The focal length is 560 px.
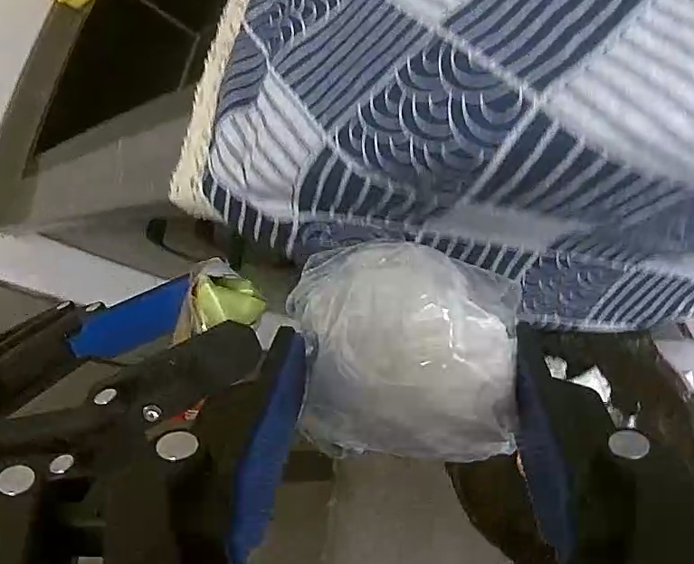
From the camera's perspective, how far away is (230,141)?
303mm

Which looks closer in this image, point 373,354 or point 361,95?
point 373,354

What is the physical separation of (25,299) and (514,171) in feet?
2.411

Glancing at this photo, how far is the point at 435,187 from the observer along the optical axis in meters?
0.239

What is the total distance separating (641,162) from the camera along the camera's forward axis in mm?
177

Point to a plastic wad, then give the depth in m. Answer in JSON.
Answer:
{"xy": [404, 365], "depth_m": 0.101}

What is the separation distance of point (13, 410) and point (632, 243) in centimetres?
30.9

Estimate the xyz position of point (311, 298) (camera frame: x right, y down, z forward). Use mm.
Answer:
(-7, 4, 118)

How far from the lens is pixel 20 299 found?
704mm

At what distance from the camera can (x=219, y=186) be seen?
312mm

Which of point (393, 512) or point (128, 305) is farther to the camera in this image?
point (393, 512)

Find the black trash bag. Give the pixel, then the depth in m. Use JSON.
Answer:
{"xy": [659, 382], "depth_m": 0.443}

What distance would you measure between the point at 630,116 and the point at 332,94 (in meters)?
0.150

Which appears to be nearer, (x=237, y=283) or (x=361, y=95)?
(x=237, y=283)

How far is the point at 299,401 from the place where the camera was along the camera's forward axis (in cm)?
11.4

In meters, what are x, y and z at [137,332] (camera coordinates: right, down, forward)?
(-0.081, 0.021, 0.204)

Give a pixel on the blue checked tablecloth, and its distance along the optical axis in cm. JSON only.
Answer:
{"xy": [676, 12], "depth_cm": 16.3}

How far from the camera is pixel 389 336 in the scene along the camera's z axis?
10.2cm

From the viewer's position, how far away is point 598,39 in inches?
7.16
